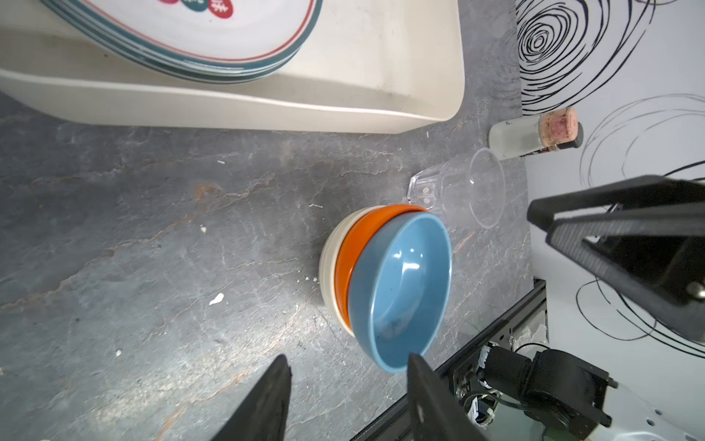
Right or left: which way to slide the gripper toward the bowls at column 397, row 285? Right
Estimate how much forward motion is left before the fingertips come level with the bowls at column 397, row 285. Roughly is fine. Approximately 128 mm
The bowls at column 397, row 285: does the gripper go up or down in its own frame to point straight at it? Down
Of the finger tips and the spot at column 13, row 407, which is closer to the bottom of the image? The spot at column 13, row 407
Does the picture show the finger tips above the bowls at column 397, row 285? No
